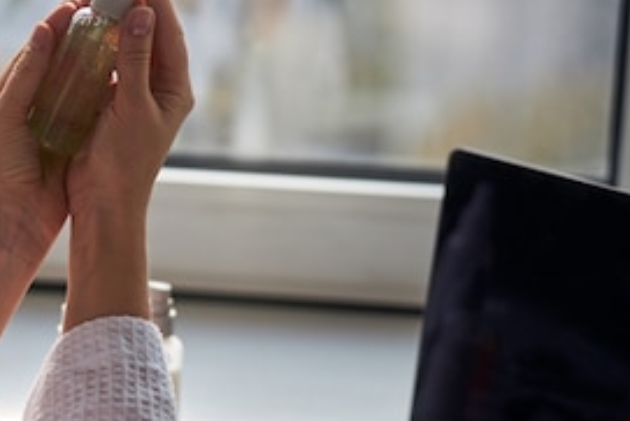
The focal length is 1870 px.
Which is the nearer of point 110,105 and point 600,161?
point 110,105

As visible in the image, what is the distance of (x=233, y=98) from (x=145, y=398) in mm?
633

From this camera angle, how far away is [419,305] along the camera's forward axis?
5.18 feet

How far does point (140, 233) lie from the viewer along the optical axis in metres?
1.09

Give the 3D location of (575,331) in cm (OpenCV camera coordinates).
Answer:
(17, 8, 120)

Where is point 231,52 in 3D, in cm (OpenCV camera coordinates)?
(-7, -13, 158)

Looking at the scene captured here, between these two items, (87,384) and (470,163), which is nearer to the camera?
(87,384)

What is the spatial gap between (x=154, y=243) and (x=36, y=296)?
110 millimetres

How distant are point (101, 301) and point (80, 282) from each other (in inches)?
0.9

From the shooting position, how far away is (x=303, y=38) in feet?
5.16

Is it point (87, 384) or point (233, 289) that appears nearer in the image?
point (87, 384)

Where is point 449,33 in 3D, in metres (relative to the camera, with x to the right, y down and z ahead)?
(0.11, -0.15, 1.57)

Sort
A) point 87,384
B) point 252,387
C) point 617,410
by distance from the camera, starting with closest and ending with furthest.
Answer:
point 87,384, point 617,410, point 252,387

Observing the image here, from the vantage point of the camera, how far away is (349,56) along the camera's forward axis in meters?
1.58

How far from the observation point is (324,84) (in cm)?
158

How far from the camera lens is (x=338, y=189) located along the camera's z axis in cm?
156

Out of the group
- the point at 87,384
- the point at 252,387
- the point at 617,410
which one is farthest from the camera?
the point at 252,387

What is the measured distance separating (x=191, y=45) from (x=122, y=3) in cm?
49

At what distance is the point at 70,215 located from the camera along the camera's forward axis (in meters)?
1.13

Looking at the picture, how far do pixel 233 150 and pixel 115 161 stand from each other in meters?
0.50

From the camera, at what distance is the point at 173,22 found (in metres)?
1.11

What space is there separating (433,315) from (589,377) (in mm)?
134

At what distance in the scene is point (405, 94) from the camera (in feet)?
5.20
